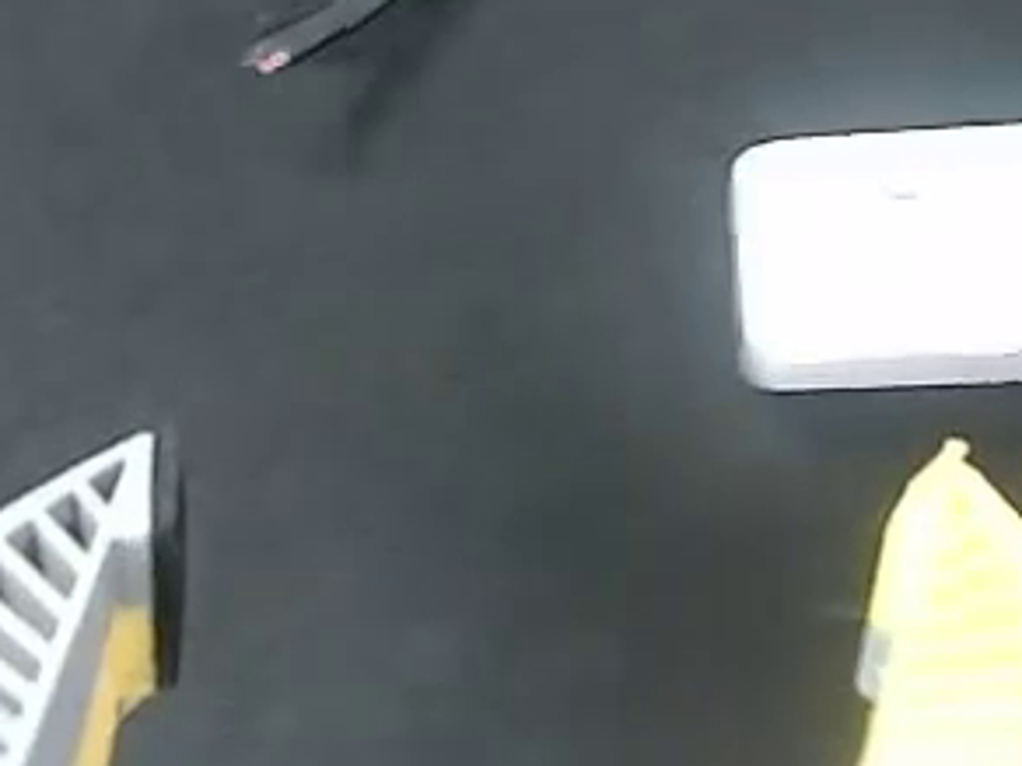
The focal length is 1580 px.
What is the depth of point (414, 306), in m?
0.20
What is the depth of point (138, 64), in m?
0.22
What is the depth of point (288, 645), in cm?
19.3
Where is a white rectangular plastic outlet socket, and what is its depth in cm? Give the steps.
Position in the image: (957, 260)
Edge pixels: (983, 125), (999, 380)
Apparent span = √((999 - 983)² + (380 - 125)²) = 256 px
Physical span ≈ 3.0 cm
Distance from the camera = focal length × physical span / apparent span = 1580 × 3.0 / 256 = 18.5 cm
